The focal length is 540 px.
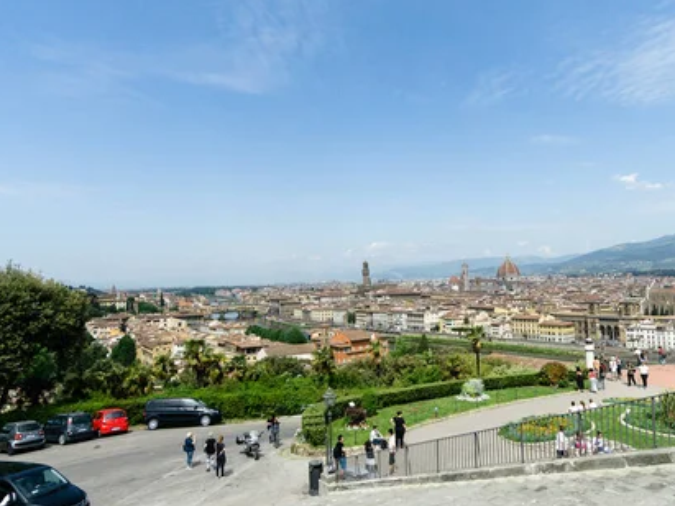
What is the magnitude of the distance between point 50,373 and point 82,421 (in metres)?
11.1

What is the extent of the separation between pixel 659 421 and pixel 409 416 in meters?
13.7

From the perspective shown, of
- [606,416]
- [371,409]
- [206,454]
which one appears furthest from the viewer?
[371,409]

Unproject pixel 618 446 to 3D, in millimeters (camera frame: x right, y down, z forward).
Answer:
(6075, 4174, 11143)

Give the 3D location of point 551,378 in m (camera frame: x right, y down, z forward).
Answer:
(11.61, 6.82, 28.23)

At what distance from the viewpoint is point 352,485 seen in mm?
13538

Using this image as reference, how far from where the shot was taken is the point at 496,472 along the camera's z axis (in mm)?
9650

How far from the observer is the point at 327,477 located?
568 inches

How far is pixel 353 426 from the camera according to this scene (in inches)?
865

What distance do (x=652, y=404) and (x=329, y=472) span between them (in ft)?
29.4

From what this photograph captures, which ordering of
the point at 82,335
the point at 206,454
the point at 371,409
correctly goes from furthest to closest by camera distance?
1. the point at 82,335
2. the point at 371,409
3. the point at 206,454

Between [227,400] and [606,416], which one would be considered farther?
[227,400]

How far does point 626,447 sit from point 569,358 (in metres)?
53.7

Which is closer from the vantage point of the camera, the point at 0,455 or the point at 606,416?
the point at 606,416

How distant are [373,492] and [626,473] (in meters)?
6.08

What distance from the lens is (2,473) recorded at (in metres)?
11.7

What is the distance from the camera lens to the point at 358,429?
70.8 feet

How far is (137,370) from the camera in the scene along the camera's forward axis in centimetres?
2884

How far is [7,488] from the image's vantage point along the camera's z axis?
11385mm

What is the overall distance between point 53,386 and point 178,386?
7400 millimetres

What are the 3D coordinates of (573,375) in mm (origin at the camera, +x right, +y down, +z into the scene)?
(12418, 6423, 27181)

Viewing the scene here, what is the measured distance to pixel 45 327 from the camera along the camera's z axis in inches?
1068

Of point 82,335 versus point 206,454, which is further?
point 82,335
